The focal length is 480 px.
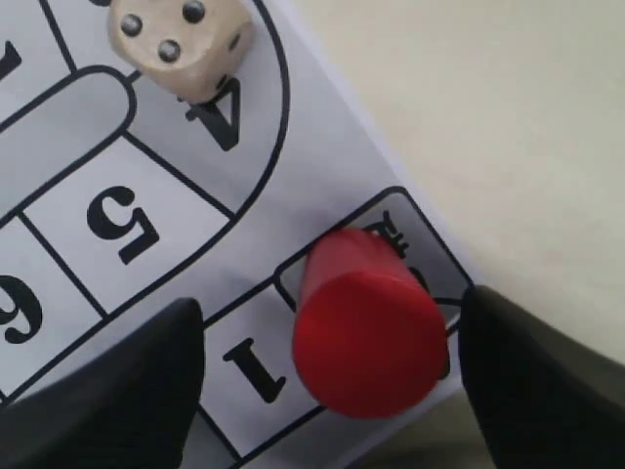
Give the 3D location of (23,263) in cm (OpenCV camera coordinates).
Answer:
(-9.4, 1.6, 15.9)

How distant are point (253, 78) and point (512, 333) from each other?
0.344 feet

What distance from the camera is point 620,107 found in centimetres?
15.2

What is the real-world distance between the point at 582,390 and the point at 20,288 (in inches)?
6.41

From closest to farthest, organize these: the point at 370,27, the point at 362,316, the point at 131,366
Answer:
1. the point at 131,366
2. the point at 362,316
3. the point at 370,27

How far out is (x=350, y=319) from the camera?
10.3 centimetres

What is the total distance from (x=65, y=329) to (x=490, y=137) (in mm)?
153

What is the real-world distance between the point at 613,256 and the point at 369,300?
0.101 meters

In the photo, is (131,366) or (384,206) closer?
(131,366)

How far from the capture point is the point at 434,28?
0.149m

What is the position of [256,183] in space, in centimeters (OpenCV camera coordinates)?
(-1.8, -1.0, 15.6)

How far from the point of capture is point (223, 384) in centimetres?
16.4

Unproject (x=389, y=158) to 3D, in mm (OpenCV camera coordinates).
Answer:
(25, -18, 154)

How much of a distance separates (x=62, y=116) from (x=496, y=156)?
0.453ft

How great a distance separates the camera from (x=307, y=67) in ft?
0.495

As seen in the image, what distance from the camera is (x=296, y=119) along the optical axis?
153 mm

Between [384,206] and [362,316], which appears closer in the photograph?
[362,316]

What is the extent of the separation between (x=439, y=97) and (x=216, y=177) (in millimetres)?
75

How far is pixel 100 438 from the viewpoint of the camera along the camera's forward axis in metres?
0.069

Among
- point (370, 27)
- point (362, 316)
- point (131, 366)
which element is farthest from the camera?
point (370, 27)

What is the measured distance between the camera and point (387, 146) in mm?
154

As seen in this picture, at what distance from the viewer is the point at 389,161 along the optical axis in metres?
0.154
